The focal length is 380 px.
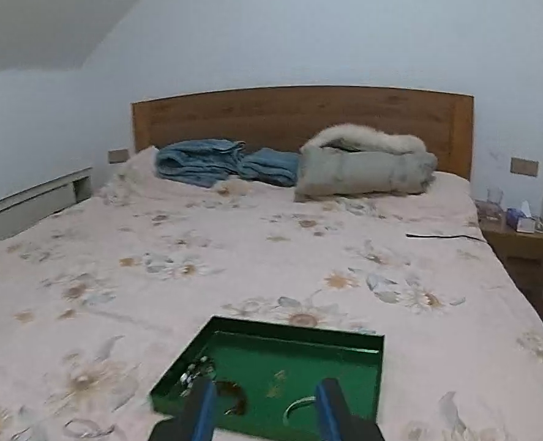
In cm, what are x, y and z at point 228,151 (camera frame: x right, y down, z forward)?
(-19.0, -31.2, 167.5)

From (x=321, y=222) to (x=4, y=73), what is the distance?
1851mm

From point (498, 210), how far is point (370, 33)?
3.438 ft

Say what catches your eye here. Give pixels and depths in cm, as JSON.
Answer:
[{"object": "green tray", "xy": [363, 374], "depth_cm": 51.3}, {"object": "nightstand", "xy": [526, 244], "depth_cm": 136.0}]

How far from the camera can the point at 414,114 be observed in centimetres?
167.8

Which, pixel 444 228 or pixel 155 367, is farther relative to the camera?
pixel 444 228

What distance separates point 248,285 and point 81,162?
199.1 centimetres

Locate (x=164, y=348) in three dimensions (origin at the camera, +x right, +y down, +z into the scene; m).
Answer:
(-0.182, 0.211, 0.590)

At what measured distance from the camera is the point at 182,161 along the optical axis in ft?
5.56

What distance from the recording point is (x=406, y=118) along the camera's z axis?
66.63 inches

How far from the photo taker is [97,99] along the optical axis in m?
2.17

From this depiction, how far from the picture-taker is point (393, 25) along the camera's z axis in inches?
63.45

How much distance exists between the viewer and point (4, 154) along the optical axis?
1665 millimetres

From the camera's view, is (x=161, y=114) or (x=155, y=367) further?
(x=161, y=114)

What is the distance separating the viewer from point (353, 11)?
1.65 m

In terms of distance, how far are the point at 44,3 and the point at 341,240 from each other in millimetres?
1927

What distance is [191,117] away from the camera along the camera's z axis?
2.00 metres

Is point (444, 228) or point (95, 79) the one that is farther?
point (95, 79)
